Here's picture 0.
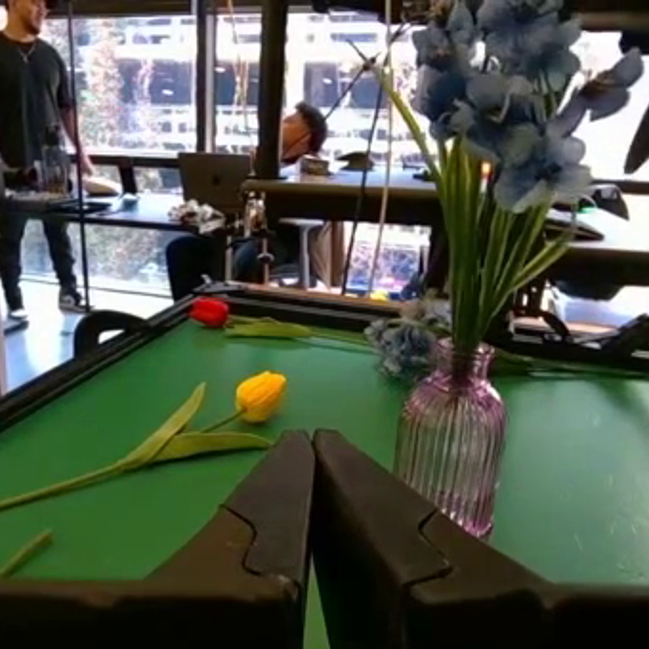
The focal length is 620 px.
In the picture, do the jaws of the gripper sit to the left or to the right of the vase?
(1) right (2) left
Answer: 2
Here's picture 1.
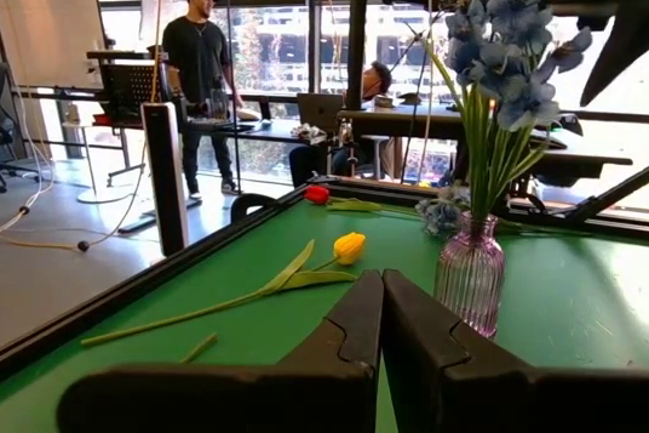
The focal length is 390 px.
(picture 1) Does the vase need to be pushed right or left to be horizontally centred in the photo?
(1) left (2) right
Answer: 1
